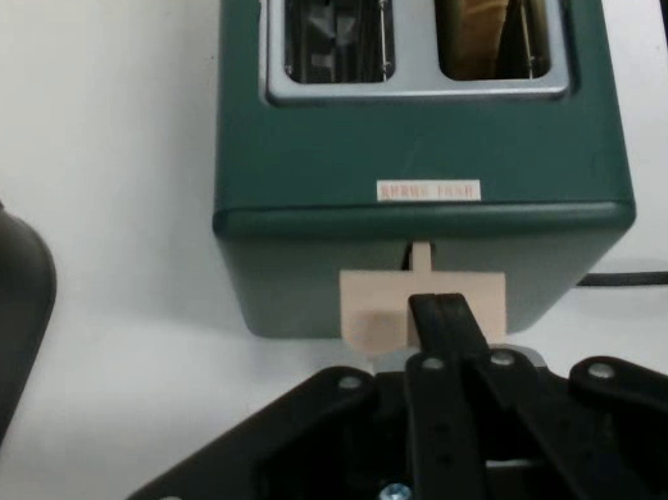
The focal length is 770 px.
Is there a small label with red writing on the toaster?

Yes, there is a small label with red writing on it.

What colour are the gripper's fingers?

Black

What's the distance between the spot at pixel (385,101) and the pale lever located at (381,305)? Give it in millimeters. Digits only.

60

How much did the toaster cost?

The photo doesn't show what the toaster cost.

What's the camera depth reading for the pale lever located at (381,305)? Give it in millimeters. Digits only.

219

